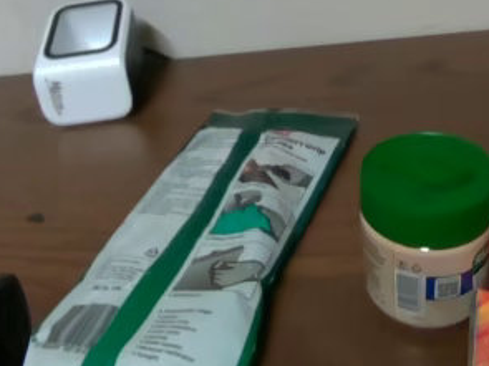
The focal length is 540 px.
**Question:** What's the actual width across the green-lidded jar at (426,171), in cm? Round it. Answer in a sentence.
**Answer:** The estimated width of the green-lidded jar at (426,171) is 6 centimetres.

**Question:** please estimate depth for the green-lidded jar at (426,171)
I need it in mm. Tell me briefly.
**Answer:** The depth of the green-lidded jar at (426,171) is 257 millimetres.

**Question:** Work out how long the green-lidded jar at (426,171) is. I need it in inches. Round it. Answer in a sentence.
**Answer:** Based on the photo, the length of the green-lidded jar at (426,171) is estimated at 4 inches.

